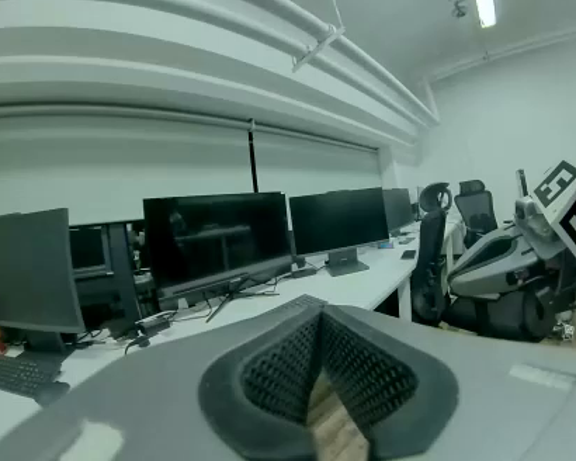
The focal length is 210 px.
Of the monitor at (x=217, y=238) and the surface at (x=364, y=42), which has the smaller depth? the monitor at (x=217, y=238)
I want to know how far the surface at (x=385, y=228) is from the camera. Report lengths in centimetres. 113.5 cm
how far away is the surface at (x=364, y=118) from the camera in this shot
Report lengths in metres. 1.904 m
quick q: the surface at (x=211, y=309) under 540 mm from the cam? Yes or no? no
